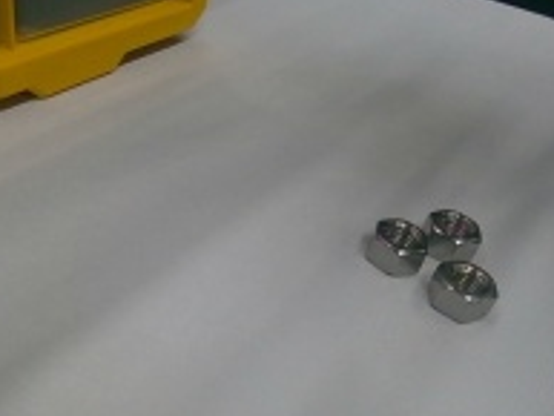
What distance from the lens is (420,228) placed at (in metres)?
0.255

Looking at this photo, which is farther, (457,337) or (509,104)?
(509,104)

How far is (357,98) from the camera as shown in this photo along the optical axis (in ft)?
1.197

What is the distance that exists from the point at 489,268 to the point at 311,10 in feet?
0.868

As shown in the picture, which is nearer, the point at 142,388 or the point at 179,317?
the point at 142,388

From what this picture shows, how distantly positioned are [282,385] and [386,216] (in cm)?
11.0

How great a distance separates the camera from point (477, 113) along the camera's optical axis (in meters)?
0.383

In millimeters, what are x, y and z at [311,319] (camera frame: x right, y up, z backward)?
(12, -40, -221)

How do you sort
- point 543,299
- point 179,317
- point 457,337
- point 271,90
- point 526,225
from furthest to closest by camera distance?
point 271,90
point 526,225
point 543,299
point 457,337
point 179,317

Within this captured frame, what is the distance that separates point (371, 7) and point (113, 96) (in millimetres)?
257

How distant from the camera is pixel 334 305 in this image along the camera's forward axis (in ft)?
0.754

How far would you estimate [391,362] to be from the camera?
0.702 ft

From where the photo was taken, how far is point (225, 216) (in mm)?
256

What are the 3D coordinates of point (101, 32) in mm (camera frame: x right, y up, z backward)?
(-89, 88, -310)

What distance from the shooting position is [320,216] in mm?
271

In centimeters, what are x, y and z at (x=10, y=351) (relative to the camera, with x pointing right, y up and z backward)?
(-8.2, -4.4, -18.1)

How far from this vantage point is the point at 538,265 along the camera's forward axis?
27.6cm

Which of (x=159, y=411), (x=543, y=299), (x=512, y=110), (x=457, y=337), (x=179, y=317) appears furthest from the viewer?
(x=512, y=110)

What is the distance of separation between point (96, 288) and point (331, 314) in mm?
84

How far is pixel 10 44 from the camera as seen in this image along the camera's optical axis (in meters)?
0.273

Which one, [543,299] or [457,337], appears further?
[543,299]

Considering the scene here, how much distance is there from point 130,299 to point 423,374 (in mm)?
102

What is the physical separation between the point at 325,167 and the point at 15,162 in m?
0.141
